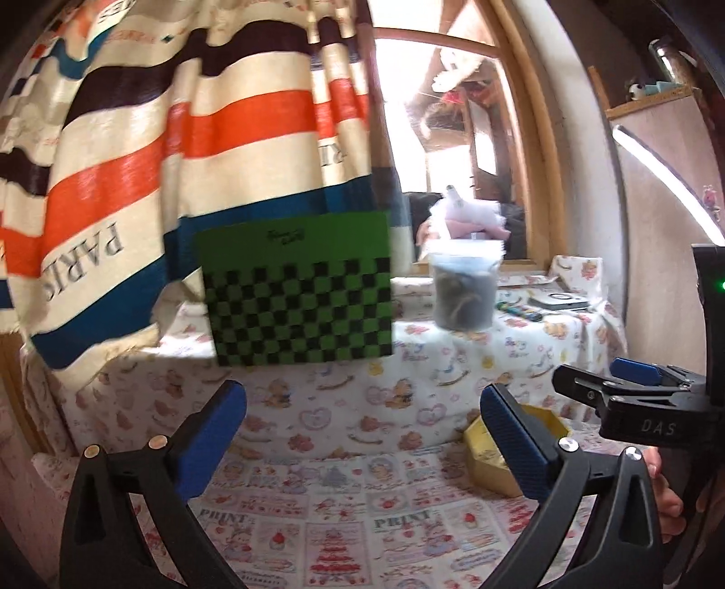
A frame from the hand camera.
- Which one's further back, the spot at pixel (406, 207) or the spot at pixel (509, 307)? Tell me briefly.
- The spot at pixel (509, 307).
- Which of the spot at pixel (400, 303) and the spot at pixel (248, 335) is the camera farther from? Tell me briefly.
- My answer is the spot at pixel (400, 303).
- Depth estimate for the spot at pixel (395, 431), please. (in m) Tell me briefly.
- I'd estimate 0.300 m.
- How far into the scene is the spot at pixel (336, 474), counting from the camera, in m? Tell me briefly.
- About 0.269 m.
